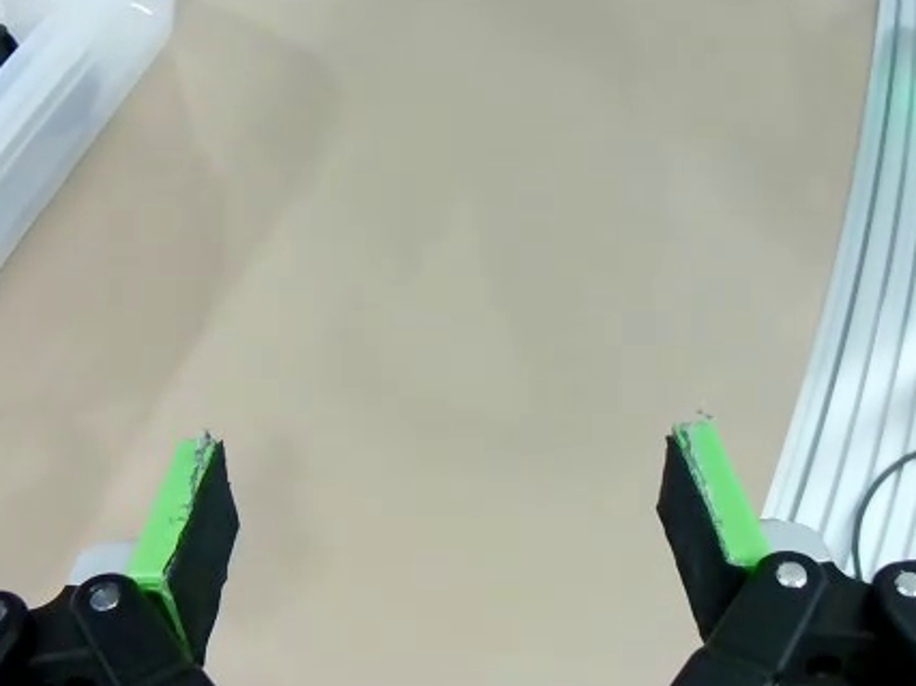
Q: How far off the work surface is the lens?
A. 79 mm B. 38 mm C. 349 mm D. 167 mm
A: C
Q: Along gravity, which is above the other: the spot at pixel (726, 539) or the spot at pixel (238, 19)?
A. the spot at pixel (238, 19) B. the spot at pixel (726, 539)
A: B
